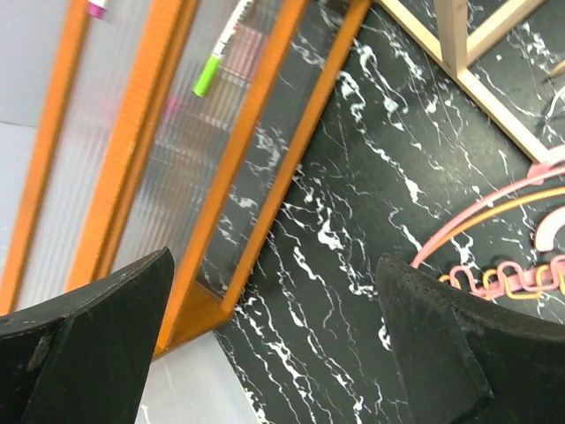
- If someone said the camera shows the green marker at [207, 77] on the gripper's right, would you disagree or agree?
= disagree
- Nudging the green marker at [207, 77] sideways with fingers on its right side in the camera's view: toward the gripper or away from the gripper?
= away from the gripper
